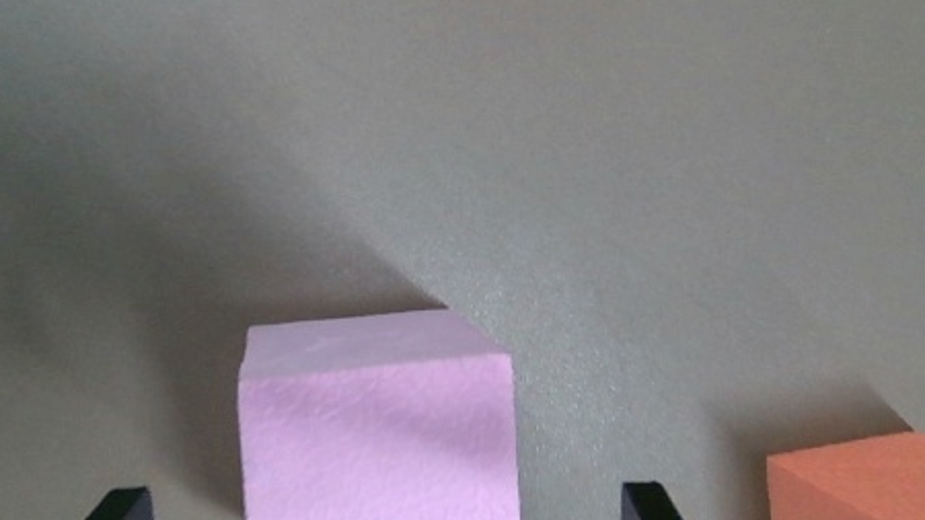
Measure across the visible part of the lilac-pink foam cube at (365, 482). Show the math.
Physical span ≈ 5.7 cm
Edges: (246, 491), (516, 471)
Span in the image = √((516 − 246)² + (491 − 471)²) = 271 px
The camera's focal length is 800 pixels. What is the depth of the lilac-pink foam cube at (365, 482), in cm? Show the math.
Distance from the camera = focal length × physical span ÷ span in the image = 800 × 5.7 ÷ 271 = 16.8 cm
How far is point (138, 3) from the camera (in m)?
0.21
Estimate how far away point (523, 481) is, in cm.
24.2
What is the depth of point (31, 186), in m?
0.21
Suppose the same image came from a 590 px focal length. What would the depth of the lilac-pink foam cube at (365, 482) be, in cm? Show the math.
Distance from the camera = focal length × physical span ÷ span in the image = 590 × 5.7 ÷ 271 = 12.4 cm
